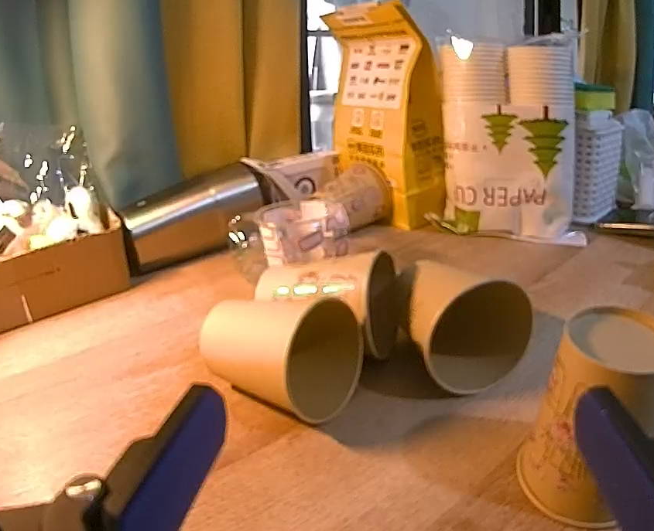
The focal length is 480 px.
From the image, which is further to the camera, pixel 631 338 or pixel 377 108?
pixel 377 108

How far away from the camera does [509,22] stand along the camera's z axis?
1762mm

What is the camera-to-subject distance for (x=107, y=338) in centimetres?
35.3

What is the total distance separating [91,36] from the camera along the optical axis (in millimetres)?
392

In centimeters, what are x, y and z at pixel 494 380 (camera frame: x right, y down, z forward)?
(10.0, 7.0, 26.8)

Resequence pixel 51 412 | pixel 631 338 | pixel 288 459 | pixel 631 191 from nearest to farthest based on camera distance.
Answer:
pixel 631 338
pixel 288 459
pixel 51 412
pixel 631 191

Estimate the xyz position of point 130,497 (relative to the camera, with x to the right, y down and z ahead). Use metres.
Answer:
(-0.038, 0.043, 0.076)

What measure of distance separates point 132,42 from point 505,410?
45.0 cm

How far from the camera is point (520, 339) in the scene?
27.0cm

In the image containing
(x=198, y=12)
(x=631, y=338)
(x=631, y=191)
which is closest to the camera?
(x=631, y=338)

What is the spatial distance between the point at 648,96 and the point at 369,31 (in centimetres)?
92.8

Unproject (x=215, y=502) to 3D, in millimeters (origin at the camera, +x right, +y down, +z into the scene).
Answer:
(-57, 113, 206)

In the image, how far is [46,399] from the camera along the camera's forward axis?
280 mm

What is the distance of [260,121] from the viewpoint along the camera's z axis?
551 mm

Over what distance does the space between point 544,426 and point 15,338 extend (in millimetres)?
412

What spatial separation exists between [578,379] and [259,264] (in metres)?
0.295

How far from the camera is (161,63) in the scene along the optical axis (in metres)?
0.433

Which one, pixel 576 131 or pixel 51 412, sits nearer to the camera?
pixel 51 412

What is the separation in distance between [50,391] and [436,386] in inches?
10.48

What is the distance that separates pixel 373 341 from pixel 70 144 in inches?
15.74

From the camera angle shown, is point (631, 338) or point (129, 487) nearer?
point (129, 487)

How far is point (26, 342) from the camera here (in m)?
0.349

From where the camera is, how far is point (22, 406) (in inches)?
10.72
